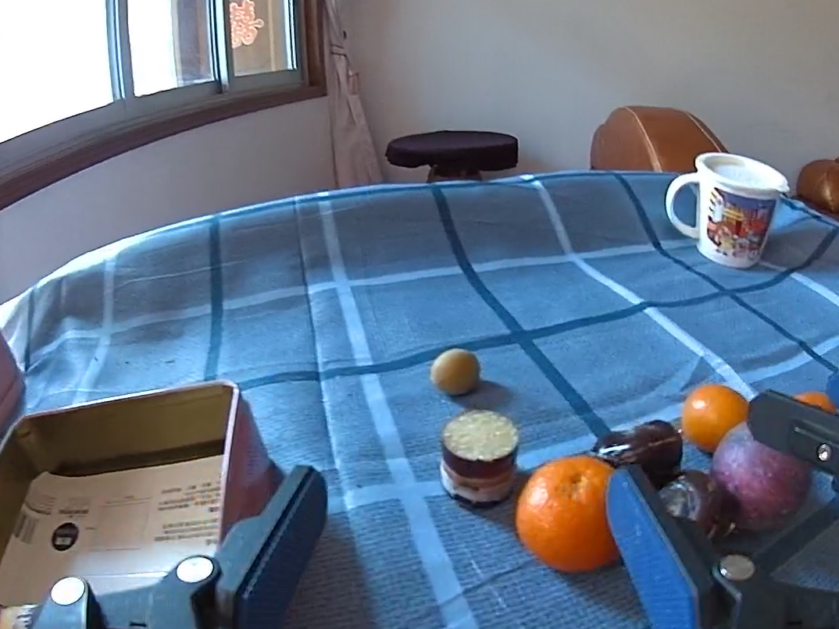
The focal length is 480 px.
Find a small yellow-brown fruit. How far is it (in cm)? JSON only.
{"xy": [454, 369], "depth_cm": 26.4}
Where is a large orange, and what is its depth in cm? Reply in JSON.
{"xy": [562, 521], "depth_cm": 16.2}
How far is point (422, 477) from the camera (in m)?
0.219
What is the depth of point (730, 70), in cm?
188.9
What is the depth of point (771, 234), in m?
0.446
